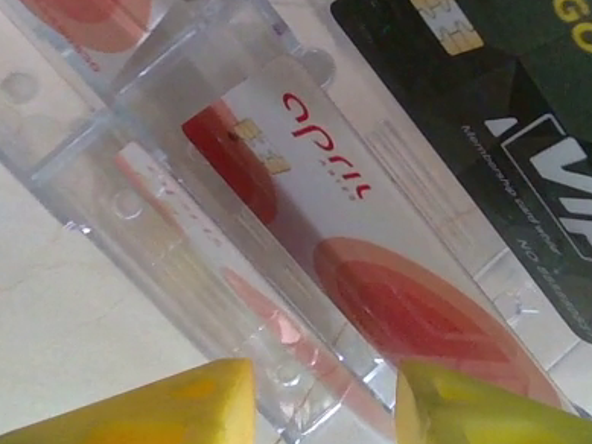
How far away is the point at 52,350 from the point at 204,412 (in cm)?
9.2

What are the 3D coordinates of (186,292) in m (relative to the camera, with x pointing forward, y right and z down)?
(0.155, -0.028, 0.018)

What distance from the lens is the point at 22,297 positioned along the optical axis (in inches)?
5.87

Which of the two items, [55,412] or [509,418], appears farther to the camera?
[55,412]

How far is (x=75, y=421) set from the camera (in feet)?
0.24

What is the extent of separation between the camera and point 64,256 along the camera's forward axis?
0.487 feet

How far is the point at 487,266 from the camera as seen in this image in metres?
0.17

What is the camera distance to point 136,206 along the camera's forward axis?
0.15 metres

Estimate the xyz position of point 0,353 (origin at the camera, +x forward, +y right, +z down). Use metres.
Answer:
(0.151, -0.072, 0.032)

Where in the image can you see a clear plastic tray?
(142,136)

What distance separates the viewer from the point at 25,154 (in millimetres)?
142

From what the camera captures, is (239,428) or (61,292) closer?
(239,428)

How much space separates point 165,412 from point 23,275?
8.8 cm

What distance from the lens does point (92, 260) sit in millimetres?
150

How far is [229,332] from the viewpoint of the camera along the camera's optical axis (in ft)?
0.52

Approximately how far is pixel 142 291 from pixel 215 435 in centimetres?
8.8

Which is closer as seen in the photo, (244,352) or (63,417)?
(63,417)
